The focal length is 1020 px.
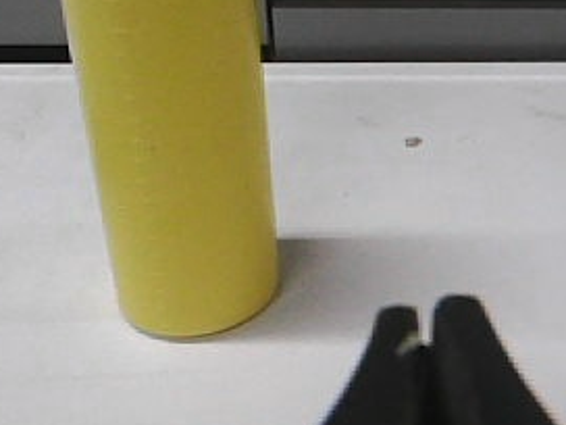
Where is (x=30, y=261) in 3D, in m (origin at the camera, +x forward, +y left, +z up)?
(0.446, 0.102, -0.019)

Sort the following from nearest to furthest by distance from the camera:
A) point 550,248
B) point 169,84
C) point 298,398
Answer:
1. point 169,84
2. point 298,398
3. point 550,248

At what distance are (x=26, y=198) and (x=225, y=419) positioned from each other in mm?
177

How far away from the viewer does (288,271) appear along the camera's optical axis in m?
0.42

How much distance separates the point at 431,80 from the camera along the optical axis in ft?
1.84

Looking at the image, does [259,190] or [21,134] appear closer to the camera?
[259,190]

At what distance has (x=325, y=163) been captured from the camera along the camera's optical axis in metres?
0.50

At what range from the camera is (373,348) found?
0.10m

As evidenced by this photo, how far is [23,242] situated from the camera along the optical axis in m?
0.46

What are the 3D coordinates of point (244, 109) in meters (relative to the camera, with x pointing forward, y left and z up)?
(0.356, 0.013, 0.035)

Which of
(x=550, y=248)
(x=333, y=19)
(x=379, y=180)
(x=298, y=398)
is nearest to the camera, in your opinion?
(x=298, y=398)

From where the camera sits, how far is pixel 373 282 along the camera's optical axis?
41.5cm

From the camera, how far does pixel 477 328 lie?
105 millimetres

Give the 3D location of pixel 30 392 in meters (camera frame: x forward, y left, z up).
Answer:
(0.380, 0.085, -0.061)

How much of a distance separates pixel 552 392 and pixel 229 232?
12.6 centimetres

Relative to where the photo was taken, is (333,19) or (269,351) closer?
(269,351)

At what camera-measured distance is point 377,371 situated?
96mm

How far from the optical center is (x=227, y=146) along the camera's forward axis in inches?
14.00

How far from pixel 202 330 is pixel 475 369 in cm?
30.0

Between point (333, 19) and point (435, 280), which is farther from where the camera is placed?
point (333, 19)

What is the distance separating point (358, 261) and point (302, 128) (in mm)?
119

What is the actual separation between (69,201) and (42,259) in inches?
1.77

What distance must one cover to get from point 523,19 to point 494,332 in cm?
50.1
